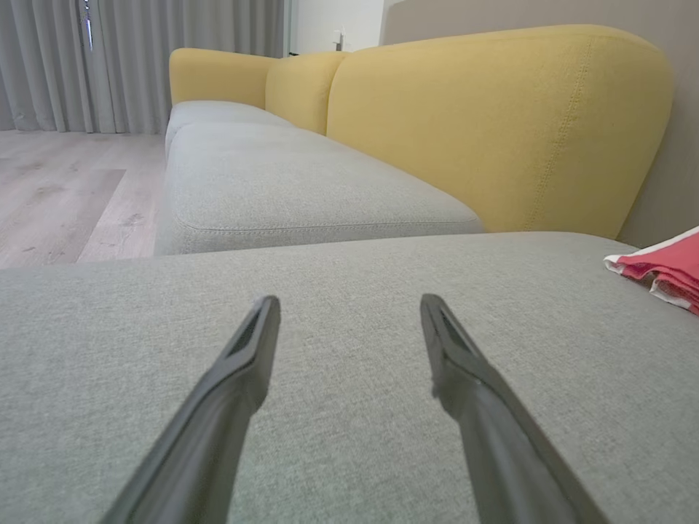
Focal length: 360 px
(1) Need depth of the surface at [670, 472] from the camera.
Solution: The depth is 14.5 cm.
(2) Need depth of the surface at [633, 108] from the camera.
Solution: The depth is 60.3 cm.
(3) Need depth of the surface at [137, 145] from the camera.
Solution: The depth is 260.8 cm.
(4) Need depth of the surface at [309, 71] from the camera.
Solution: The depth is 165.8 cm.
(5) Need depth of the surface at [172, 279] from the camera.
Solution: The depth is 25.2 cm.
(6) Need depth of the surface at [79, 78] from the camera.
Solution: The depth is 273.4 cm.
